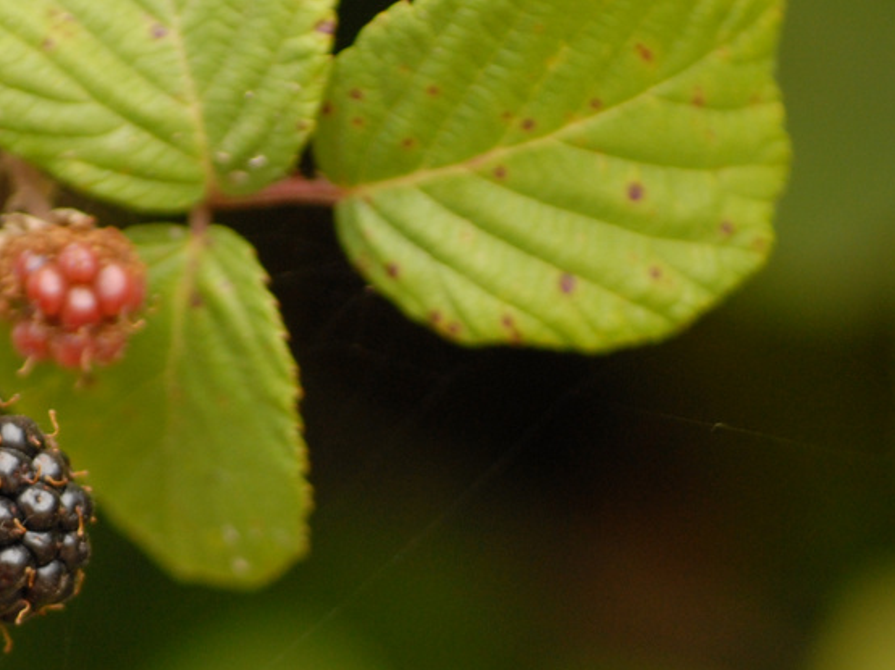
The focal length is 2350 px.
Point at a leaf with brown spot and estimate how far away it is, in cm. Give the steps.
Location: (569, 133)
Edge pixels: (361, 263), (777, 4)
Span in pixels = √((777 - 361)² + (263 - 4)²) = 490 px
Physical span ≈ 3.1 cm
Distance = focal length · physical span / span in pixels = 2350 · 3.1 / 490 = 14.9 cm
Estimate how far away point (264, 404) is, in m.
0.15
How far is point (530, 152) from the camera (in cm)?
14.8
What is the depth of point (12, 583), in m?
0.14
